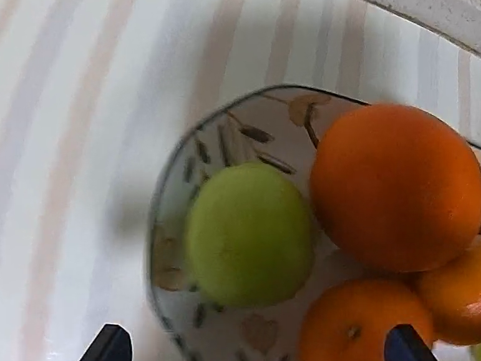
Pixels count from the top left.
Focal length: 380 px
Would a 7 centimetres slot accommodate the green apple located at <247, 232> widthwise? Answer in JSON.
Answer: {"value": true}
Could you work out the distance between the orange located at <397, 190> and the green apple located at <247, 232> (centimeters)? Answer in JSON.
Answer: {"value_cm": 5.9}
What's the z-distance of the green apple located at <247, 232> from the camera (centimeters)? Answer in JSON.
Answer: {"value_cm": 13.9}
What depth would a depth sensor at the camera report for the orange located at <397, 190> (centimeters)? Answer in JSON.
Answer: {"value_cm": 13.8}
